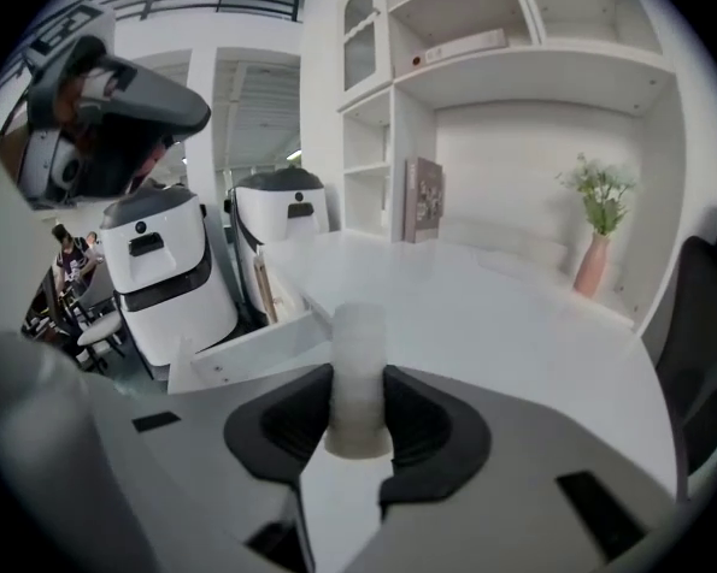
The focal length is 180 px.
the spot at (376, 169) → the drawer located at (250, 347) length:
641 millimeters
lens-to-drawer located at (250, 347) distance:
275 millimeters
the spot at (424, 278) depth:
360 millimeters
distance from camera to the spot at (259, 187):
819 millimeters
the spot at (370, 152) ↔ the spot at (344, 417) distance:
927 millimeters
the spot at (316, 230) depth estimate:
1095 millimeters
spatial distance the spot at (259, 187) to the spot at (316, 230):
414 millimeters
